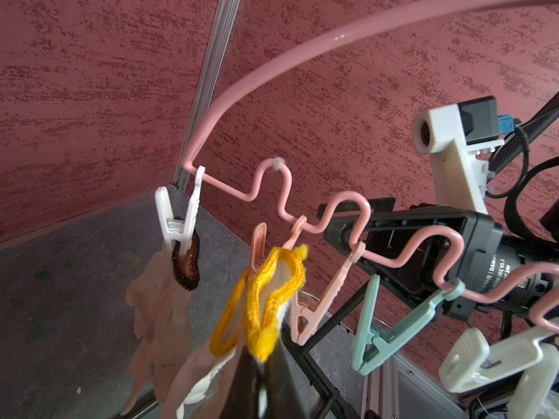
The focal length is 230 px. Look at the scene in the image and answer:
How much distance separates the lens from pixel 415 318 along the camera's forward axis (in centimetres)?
15.0

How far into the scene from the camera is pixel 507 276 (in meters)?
0.17

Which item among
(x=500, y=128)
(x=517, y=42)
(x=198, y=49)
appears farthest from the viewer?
(x=198, y=49)

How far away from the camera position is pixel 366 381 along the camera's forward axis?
1.855ft

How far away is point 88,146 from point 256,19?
461mm

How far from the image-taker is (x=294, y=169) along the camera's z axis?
2.089 ft

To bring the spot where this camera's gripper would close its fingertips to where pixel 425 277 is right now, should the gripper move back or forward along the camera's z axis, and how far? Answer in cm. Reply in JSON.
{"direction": "forward", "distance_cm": 6.1}

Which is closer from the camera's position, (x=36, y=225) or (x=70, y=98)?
(x=70, y=98)

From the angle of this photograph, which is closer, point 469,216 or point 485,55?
point 469,216

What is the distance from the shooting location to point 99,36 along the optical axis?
14.22 inches

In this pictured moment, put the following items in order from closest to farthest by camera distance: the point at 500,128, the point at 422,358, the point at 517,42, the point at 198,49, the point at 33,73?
the point at 500,128 → the point at 33,73 → the point at 517,42 → the point at 198,49 → the point at 422,358

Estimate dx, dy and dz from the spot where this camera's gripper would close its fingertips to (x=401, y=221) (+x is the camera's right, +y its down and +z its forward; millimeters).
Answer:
(86, -43, 64)

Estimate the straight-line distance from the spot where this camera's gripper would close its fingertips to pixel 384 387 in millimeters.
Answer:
642

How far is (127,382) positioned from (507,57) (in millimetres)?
799

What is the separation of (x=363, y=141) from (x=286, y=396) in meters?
0.56

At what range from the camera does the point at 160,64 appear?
490 mm

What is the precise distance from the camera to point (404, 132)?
0.52m

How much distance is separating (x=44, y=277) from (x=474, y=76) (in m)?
0.84

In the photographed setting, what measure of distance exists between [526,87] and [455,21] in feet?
0.53

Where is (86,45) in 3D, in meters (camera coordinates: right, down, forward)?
(-0.310, -0.247, 0.352)

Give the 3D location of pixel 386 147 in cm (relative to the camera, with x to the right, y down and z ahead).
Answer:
(23.4, -13.0, 54.0)

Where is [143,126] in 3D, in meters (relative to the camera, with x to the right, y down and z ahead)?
(-0.329, -0.186, 0.541)

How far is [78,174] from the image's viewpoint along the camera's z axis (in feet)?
1.51

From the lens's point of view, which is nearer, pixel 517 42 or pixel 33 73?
pixel 33 73

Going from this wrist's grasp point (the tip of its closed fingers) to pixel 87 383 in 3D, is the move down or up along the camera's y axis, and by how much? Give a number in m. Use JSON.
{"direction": "down", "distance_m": 0.189}

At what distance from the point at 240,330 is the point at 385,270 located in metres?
0.12

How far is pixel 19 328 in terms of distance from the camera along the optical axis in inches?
12.85
